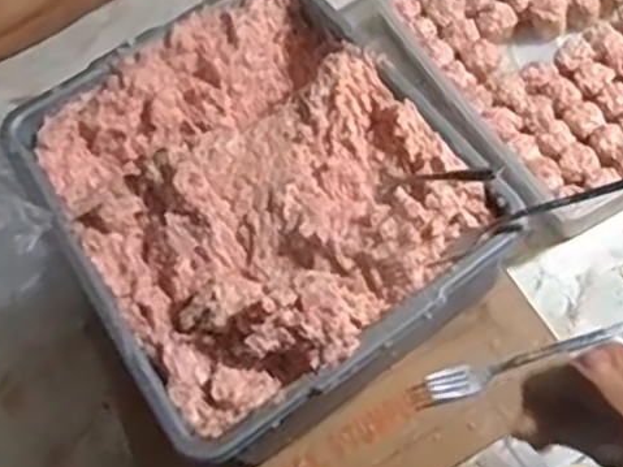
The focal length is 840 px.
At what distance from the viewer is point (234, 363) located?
0.63m

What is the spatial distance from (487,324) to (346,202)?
0.543 feet

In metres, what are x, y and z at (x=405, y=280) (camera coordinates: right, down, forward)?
(0.071, 0.034, 0.622)

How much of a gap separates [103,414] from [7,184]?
21.1cm

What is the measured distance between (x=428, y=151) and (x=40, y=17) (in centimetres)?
51.8

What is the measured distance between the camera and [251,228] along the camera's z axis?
68.1 centimetres

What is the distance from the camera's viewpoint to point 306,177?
2.251 ft

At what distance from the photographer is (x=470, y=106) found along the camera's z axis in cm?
79.1

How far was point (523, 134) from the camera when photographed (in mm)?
764

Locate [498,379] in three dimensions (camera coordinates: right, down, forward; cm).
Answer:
(15.4, 11.9, 68.4)

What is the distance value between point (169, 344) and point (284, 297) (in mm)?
96

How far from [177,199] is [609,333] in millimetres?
364

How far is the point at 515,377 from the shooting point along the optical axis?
678 millimetres

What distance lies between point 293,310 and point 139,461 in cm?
21.5

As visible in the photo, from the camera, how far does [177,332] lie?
0.65 metres

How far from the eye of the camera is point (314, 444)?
70.3 cm

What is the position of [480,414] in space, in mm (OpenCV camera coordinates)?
(137, 144, 675)

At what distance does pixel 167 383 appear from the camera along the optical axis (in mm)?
631

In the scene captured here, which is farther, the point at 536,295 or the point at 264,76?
the point at 264,76
